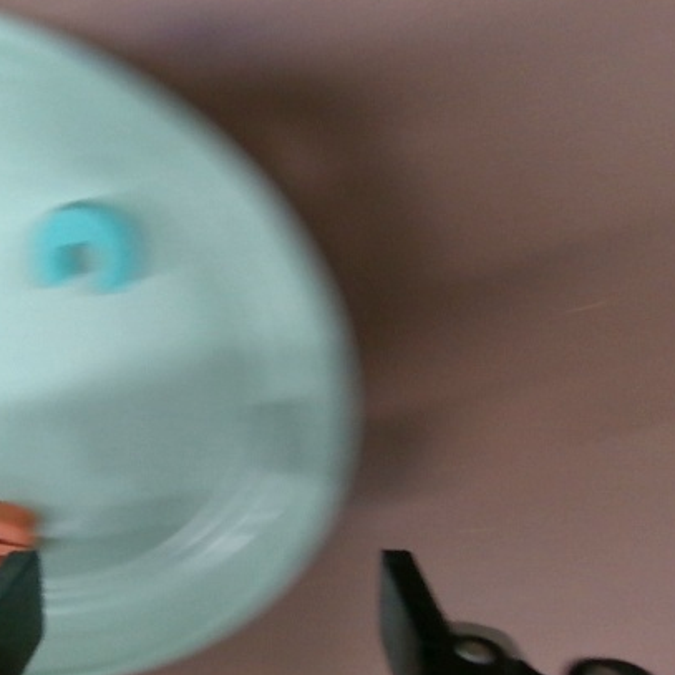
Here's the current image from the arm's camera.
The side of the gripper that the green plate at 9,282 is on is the left.
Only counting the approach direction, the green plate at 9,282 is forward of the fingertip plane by 1 cm.
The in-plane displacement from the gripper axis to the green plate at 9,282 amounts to 5 cm to the left and 7 cm up.
